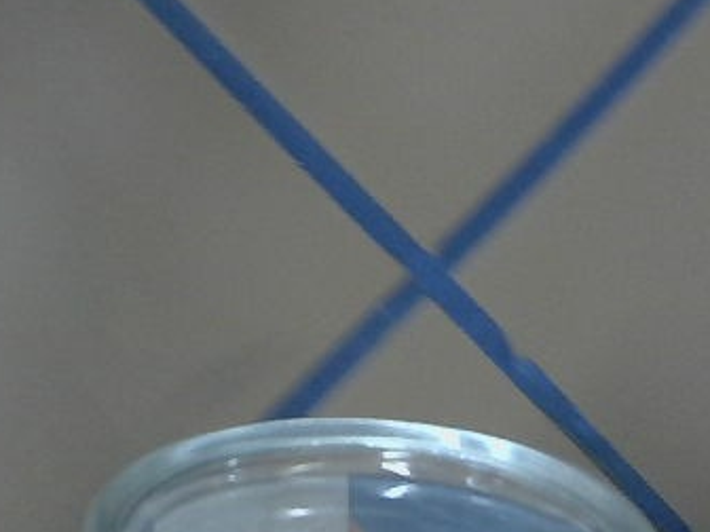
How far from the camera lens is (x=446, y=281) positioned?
13.00 inches

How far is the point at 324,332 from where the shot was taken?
323mm

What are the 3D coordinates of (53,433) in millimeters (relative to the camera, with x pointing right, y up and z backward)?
(-95, -53, -308)

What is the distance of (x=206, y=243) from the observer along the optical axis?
31.7 centimetres

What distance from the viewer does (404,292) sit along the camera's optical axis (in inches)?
12.90

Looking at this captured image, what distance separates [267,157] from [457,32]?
7.8 centimetres

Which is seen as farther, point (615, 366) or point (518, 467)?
point (615, 366)

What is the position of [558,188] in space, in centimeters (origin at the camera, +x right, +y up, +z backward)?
(6.9, 2.6, -33.8)

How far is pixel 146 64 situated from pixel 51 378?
0.106 meters

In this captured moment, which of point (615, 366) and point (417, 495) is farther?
point (615, 366)

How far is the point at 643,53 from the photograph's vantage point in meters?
0.345

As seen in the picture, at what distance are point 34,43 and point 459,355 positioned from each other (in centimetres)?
17.3

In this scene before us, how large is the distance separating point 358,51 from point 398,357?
0.103 m

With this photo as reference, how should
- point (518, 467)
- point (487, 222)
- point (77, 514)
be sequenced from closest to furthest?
point (518, 467), point (77, 514), point (487, 222)

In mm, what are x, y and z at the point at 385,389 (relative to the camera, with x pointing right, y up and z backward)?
(10, -40, -325)

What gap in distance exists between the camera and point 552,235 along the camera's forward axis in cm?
33.7

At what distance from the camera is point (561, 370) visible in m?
0.335

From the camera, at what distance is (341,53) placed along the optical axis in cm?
32.7

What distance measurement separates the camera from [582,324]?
1.107ft

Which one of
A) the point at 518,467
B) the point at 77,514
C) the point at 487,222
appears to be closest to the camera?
the point at 518,467

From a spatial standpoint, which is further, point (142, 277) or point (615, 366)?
point (615, 366)

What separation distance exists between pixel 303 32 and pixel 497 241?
9.6 cm

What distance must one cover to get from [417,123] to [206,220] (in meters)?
0.078
